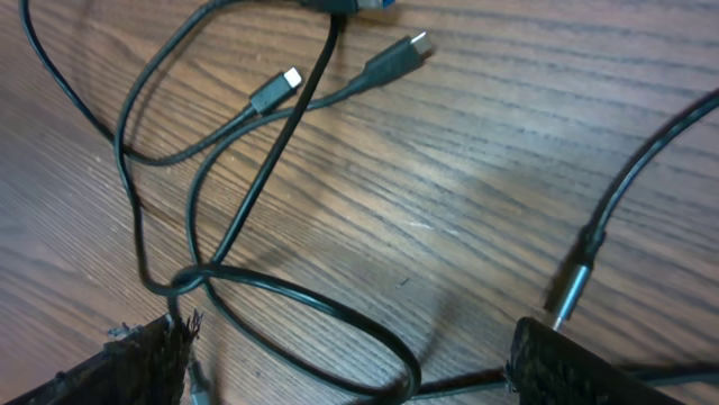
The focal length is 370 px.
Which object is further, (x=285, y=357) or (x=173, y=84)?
(x=173, y=84)

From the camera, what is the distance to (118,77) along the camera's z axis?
23.5 cm

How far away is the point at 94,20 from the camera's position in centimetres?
24.3

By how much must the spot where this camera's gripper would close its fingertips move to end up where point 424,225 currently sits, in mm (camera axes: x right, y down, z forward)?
(30, -24, 68)

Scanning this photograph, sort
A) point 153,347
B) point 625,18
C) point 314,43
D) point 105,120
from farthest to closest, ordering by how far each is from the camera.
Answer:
1. point 105,120
2. point 314,43
3. point 625,18
4. point 153,347

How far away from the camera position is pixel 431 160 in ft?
0.528

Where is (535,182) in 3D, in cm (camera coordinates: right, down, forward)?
(7.2, -0.7, 14.6)

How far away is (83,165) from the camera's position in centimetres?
24.9

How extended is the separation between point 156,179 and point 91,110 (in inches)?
3.06

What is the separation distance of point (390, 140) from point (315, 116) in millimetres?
42

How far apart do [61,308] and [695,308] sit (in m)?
0.360

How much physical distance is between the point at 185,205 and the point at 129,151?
59 mm

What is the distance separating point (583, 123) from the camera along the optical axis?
0.140 m

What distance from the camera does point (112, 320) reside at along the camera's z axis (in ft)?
0.786

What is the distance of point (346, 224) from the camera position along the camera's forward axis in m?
0.177

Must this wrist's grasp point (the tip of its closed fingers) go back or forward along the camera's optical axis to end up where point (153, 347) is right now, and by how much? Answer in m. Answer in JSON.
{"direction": "back", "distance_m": 0.020}

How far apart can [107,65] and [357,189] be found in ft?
0.644

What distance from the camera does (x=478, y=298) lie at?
154 millimetres

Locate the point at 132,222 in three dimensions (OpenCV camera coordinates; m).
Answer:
(-0.144, 0.014, 0.232)

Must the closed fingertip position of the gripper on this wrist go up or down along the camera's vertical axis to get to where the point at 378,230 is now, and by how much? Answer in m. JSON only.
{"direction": "up", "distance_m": 0.021}

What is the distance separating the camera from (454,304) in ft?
0.519

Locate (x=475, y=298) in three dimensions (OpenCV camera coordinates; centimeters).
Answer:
(5.1, 4.2, 15.5)

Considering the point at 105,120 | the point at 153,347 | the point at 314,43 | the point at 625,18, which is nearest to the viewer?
the point at 153,347

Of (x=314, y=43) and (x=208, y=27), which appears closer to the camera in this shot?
(x=314, y=43)

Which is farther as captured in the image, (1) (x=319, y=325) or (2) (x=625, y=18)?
(1) (x=319, y=325)

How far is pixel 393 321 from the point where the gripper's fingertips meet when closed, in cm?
7.8

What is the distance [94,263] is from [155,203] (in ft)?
0.235
